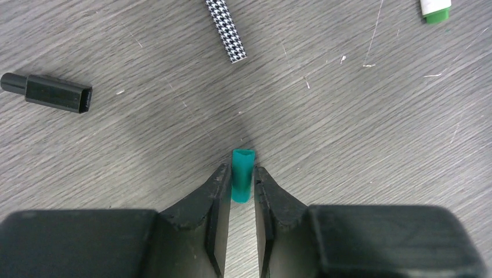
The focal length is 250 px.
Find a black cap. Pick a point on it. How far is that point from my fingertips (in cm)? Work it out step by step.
Where the fingertips would meet: at (241, 170), depth ≈ 14.9 cm
Black cap: at (55, 92), depth ≈ 11.5 cm
Ahead = object depth − fingertip depth = 11.5 − 14.9 = -3.4 cm
Right of the fingertips ≈ -8.6 cm
Down from the fingertips ≈ -4.0 cm
Distance = √(ahead² + right² + down²) = √((-3.4)² + (-8.6)² + (-4.0)²) = 10.1 cm
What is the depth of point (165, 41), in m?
0.128
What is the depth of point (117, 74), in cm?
12.7
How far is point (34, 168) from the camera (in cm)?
13.2
